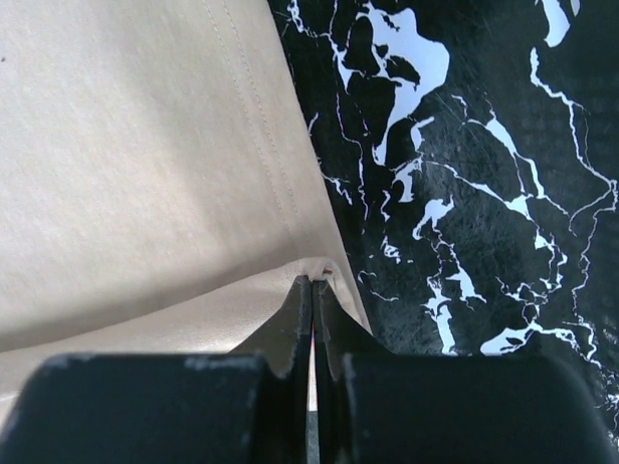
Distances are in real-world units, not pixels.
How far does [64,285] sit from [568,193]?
0.239m

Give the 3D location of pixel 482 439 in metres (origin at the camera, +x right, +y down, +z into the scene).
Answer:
(0.013, 0.016, 0.030)

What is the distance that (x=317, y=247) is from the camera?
0.588 ft

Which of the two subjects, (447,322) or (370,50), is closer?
(370,50)

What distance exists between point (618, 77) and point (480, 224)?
71mm

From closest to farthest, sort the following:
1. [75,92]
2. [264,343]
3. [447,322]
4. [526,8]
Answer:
[264,343] < [526,8] < [75,92] < [447,322]

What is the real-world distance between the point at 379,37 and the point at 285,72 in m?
0.037

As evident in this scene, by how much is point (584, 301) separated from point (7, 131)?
270 millimetres

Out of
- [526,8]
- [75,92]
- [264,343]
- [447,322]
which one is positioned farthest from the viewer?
[447,322]

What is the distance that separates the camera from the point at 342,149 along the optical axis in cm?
16.2

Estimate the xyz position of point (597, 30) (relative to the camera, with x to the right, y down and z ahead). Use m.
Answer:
(0.101, -0.071, 0.135)

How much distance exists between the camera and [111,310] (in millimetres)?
204

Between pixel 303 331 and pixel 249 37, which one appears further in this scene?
pixel 249 37

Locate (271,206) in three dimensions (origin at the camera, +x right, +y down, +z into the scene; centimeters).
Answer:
(-1.6, -1.1, 17.3)

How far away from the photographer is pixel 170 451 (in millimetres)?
30

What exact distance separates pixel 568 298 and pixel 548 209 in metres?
0.046

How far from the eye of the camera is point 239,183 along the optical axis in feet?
0.561

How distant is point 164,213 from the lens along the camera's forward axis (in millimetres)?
181

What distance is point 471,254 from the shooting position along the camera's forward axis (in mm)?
173

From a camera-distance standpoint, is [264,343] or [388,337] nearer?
[264,343]

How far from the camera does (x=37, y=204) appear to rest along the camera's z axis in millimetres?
186

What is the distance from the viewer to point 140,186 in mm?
177

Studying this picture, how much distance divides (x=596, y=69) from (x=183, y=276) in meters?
0.191
